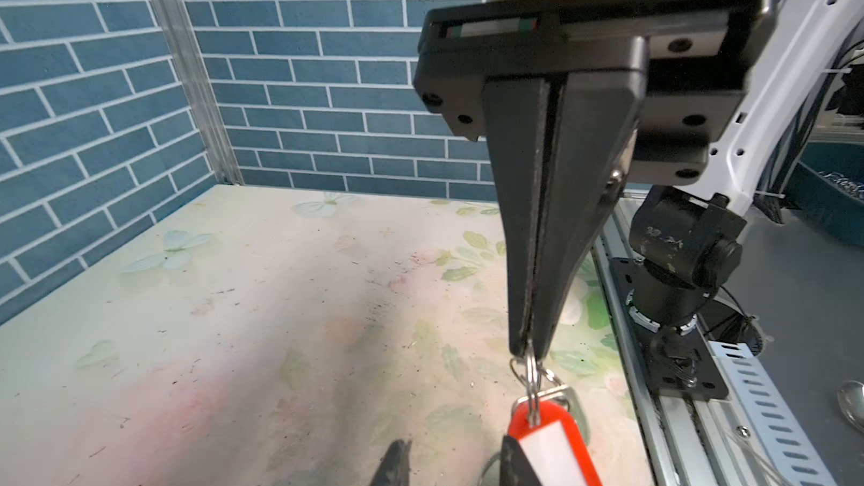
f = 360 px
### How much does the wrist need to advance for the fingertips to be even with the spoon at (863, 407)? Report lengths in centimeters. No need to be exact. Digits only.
16

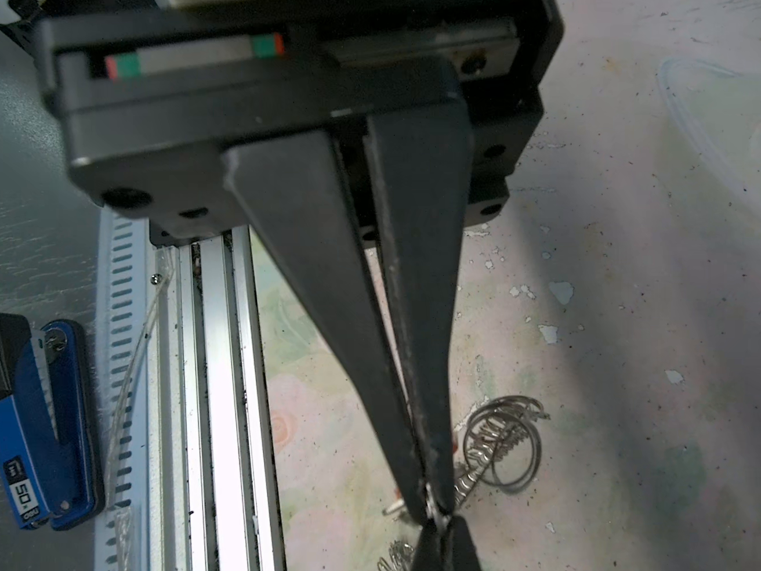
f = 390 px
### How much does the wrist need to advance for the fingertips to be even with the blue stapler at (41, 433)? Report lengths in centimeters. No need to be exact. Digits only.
15

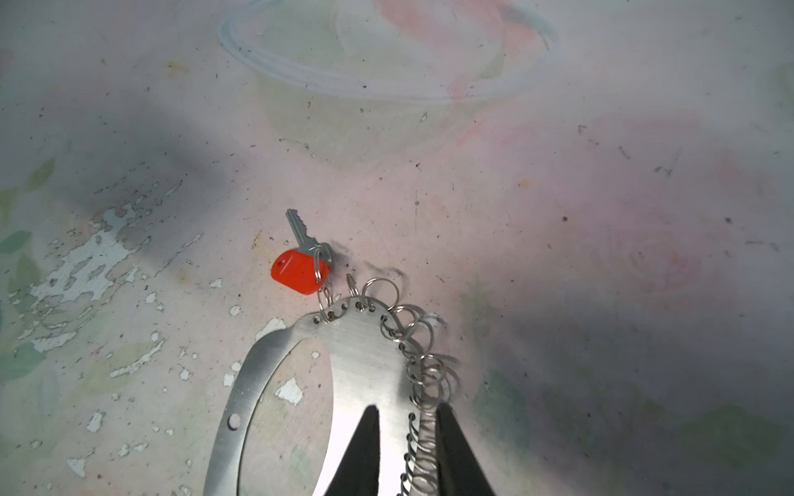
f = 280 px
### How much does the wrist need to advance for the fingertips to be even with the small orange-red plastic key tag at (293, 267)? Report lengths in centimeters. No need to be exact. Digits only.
9

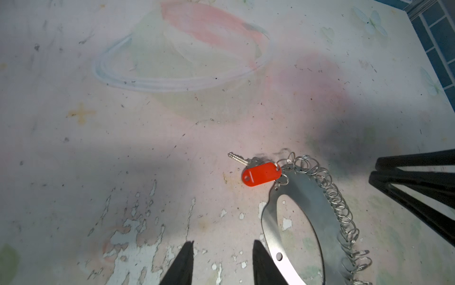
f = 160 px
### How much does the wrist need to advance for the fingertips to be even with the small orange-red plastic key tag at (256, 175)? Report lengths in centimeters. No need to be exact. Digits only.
10

